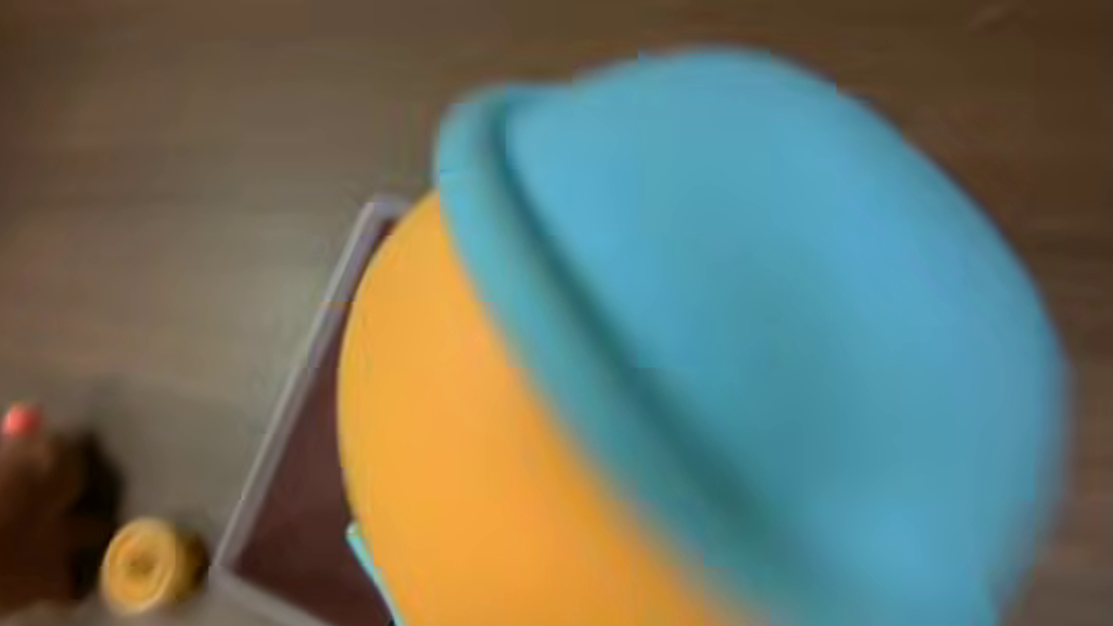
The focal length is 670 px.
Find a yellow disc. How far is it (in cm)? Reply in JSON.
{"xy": [149, 562], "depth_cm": 39.2}
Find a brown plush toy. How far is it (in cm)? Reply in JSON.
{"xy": [7, 527], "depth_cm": 38.8}
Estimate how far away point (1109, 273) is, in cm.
32.0
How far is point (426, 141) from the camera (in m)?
0.456
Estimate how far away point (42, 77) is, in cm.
59.7
